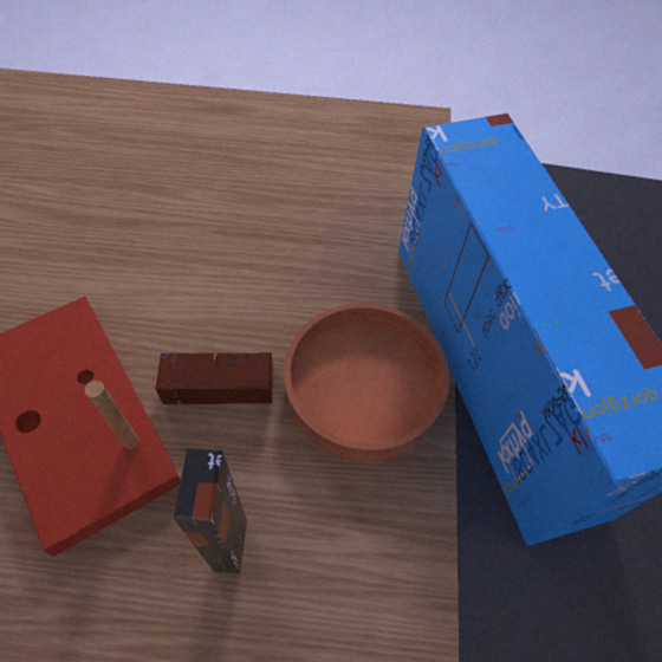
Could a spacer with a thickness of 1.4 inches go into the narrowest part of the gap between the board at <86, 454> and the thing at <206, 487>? No
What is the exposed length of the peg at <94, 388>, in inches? 2.0 inches
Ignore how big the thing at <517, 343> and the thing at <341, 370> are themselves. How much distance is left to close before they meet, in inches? 0.2 inches
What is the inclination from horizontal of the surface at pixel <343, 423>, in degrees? 0 degrees
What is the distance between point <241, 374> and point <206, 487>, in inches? 3.9 inches
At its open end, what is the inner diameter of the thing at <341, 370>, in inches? 2.8 inches
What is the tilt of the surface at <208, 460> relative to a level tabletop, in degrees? 0 degrees
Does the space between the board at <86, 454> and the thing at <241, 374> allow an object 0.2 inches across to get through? Yes
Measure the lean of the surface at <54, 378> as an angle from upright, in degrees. 90 degrees
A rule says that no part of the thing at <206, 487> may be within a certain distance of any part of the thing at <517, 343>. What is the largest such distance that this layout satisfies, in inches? 4.3 inches
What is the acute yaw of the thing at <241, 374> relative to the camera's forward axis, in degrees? 86 degrees
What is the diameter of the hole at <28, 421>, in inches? 0.4 inches
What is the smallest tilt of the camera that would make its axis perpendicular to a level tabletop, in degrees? 32 degrees
